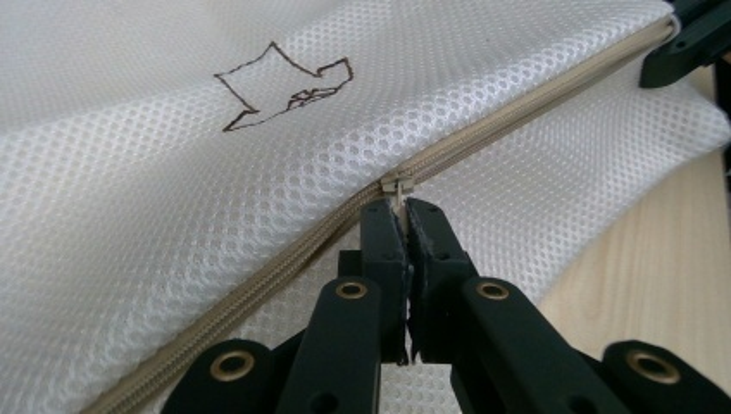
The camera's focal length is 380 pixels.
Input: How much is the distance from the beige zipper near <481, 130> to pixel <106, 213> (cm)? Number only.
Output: 12.8
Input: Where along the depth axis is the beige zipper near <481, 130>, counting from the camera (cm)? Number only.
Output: 11.5
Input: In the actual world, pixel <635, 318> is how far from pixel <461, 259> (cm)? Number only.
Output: 13.1
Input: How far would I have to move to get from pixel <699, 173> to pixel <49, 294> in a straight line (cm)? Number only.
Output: 30.1
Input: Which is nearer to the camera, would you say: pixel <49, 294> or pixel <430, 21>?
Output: pixel <49, 294>
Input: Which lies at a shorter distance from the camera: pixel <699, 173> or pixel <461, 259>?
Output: pixel <461, 259>
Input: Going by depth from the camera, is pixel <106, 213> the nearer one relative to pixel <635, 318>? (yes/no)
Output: Yes
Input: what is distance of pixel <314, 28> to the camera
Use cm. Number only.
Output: 18.6
